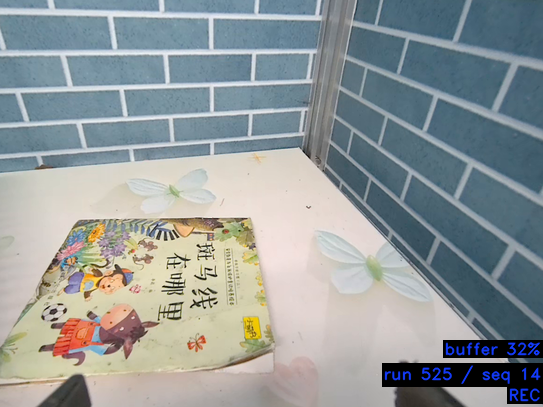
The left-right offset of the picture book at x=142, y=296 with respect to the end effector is 7.9 cm left.
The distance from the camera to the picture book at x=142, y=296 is 25.8 cm.
